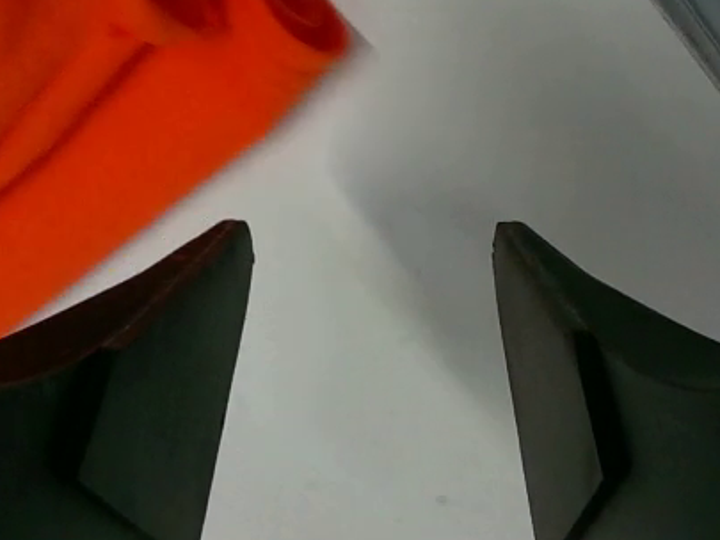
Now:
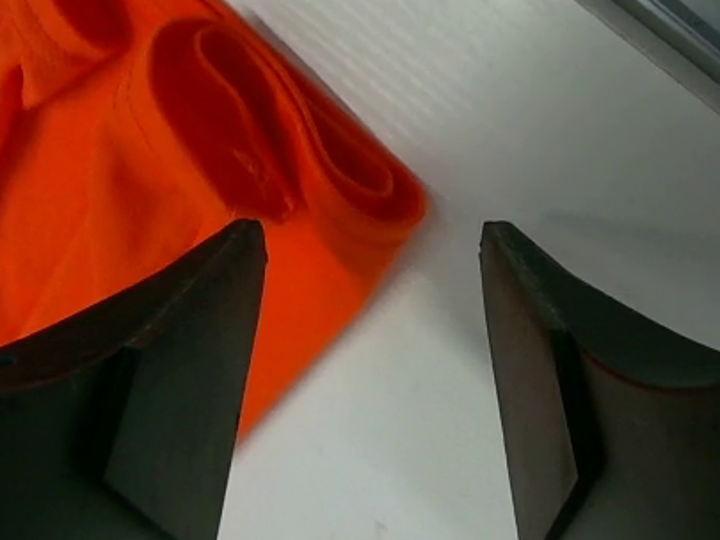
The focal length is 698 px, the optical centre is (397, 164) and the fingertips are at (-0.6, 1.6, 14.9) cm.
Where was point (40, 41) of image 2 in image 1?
out of view
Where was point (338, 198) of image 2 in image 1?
[272, 25]
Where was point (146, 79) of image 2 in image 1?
out of view
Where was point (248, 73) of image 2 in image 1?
out of view
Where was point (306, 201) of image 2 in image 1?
[230, 22]
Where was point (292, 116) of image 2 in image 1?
out of view
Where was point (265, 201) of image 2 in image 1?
[184, 11]
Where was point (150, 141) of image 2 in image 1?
out of view
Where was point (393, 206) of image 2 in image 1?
[318, 37]
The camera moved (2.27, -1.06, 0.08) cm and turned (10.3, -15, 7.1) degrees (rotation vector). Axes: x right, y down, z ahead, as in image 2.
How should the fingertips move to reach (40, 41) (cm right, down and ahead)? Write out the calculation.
In image 1: out of view, so can't triangulate
Depth ≈ 18.9 cm
Right of the camera ≈ -9.8 cm
Down from the camera ≈ -3.4 cm
Offset = (right, down, depth) − fingertips = (-9.8, -3.4, 18.9) − (-0.6, 1.6, 14.9) = (-9.2, -5.0, 4.0) cm
Between the fingers? no
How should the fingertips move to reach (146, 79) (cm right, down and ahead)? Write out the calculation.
In image 1: out of view, so can't triangulate
Depth ≈ 15.4 cm
Right of the camera = (x − centre x) × depth / focal length = (146 − 397) × 15.4 / 698 = -5.5 cm
Down from the camera = (y − centre y) × depth / focal length = (79 − 164) × 15.4 / 698 = -1.9 cm
Offset = (right, down, depth) − fingertips = (-5.5, -1.9, 15.4) − (-0.6, 1.6, 14.9) = (-4.9, -3.5, 0.5) cm
Between the fingers? no
